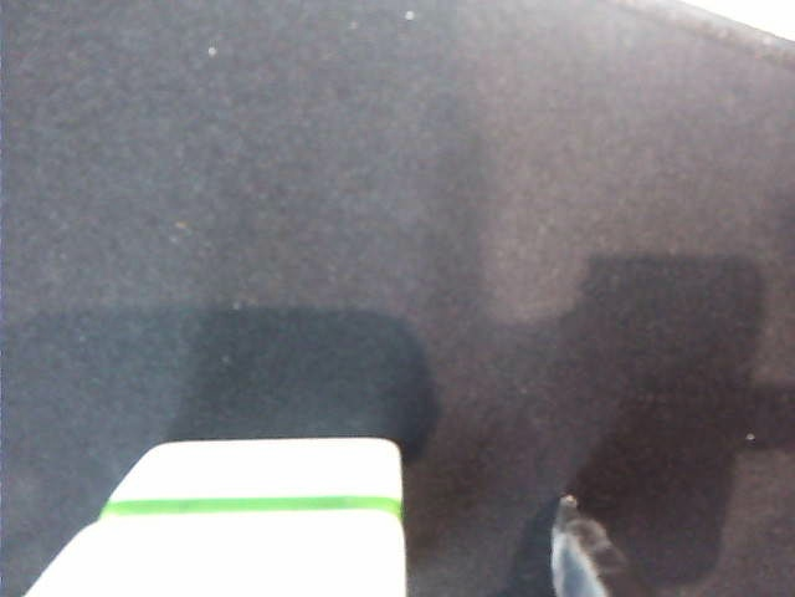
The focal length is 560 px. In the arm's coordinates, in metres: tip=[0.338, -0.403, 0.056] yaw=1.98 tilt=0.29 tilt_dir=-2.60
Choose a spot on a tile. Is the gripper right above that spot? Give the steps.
Tile: pixel (249, 522)
Going straight down, the gripper lands at: (360, 491)
Gap right in the picture ≈ -0.011 m
Gap up in the picture ≈ 0.014 m, after correcting for the viewing angle (in raw pixels, the point is below the landing spot)
Picture right, in the arm's axes = (cos(yaw), sin(yaw)) = (cos(1.98), sin(1.98)) = (-0.398, 0.917)
Picture up, in the arm's axes = (-sin(yaw), cos(yaw)) = (-0.917, -0.398)
Move = gap right · picture right + gap up · picture up = -0.011 · (-0.398, 0.917) + 0.014 · (-0.917, -0.398) = (-0.008, -0.016) m
Target = tip + move = (0.338, -0.403) + (-0.008, -0.016) = (0.330, -0.419) m
Distance to move = √((-0.008)² + (-0.016)²) = 0.018 m
Lined up (within 0.02 m)? 0.018 < 0.02, so yes
